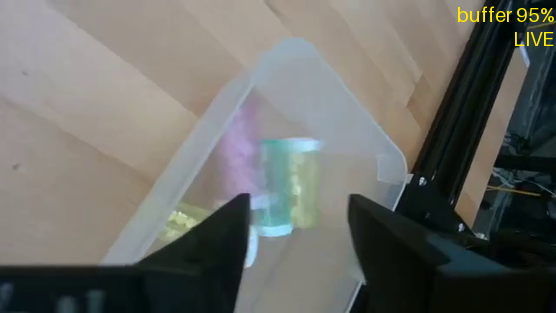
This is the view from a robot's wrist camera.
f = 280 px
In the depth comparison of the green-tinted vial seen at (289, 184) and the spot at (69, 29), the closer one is the spot at (69, 29).
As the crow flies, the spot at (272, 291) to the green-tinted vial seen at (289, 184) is 3 in.
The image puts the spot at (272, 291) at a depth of 9 in.
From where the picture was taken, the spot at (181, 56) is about 7 in away.
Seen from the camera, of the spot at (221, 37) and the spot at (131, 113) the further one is the spot at (221, 37).
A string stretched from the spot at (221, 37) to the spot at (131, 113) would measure 3 in.
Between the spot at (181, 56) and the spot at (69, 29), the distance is 2 in.
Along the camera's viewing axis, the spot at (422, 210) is 11 in out.
